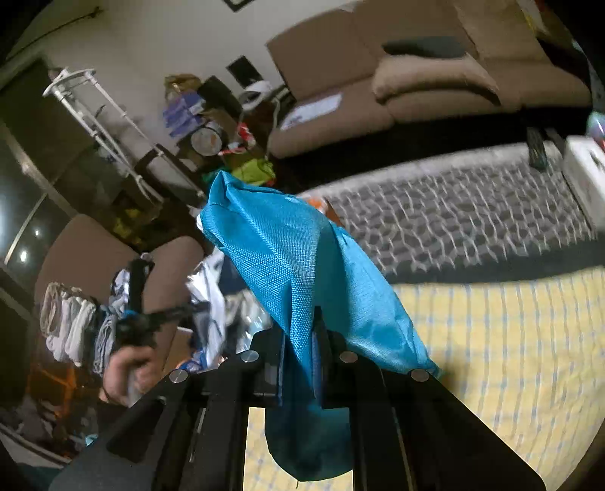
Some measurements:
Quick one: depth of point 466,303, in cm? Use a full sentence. Relative to the camera, point 466,303 sits at a depth of 26.0 cm.
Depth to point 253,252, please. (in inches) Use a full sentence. From the viewpoint of this photo, point 253,252 is 4.8 in away.
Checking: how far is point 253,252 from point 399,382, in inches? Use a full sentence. Measured in 3D, the distance from point 253,252 to point 399,382 is 3.6 in.
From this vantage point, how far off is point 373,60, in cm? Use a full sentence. Measured from the camera, point 373,60 is 94.8 cm away.
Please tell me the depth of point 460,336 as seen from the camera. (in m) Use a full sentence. The z-distance from the camera to point 460,336 is 0.242 m.
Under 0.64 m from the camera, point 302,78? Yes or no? no
